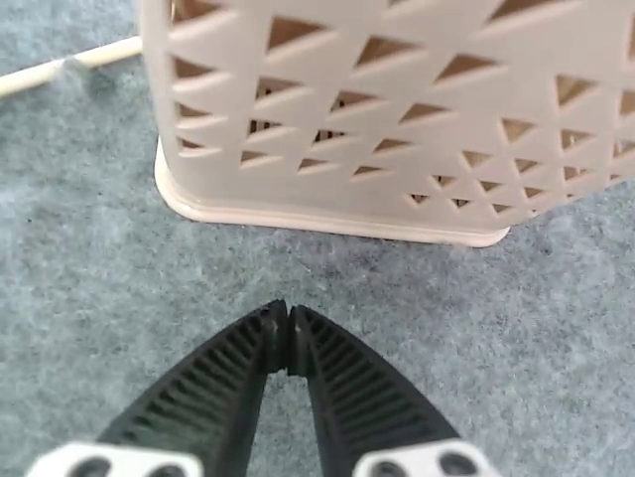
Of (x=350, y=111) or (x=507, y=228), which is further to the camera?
(x=507, y=228)

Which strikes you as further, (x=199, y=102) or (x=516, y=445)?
(x=516, y=445)

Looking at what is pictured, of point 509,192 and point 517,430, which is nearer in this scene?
point 509,192

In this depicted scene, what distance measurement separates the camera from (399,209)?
151mm

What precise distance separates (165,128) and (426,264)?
10.7 cm

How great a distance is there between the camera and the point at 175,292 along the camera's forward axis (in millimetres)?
148

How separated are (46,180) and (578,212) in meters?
0.21

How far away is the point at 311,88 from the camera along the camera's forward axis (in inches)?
3.48

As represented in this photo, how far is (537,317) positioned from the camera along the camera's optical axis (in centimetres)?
17.8

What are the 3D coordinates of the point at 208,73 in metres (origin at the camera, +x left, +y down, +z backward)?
(0.023, -0.032, -0.087)

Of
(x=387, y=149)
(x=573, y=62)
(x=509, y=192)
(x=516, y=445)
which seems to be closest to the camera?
(x=573, y=62)

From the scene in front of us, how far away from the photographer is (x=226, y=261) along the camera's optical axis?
155 mm

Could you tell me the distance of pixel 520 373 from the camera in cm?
17.0

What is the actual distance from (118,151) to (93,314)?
5.6 centimetres

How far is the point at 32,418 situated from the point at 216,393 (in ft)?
0.25

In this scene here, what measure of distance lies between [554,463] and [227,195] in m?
0.15

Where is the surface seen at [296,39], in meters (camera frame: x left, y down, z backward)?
(0.005, -0.035, -0.078)

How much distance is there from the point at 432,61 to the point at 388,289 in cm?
10.0

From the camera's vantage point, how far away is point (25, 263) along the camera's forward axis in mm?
140

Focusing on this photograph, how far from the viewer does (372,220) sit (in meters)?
0.16

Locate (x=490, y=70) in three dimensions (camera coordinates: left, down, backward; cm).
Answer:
(-3.0, -3.1, -8.2)

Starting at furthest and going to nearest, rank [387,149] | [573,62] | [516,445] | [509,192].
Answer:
[516,445], [509,192], [387,149], [573,62]

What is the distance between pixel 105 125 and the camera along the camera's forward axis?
15.7 centimetres
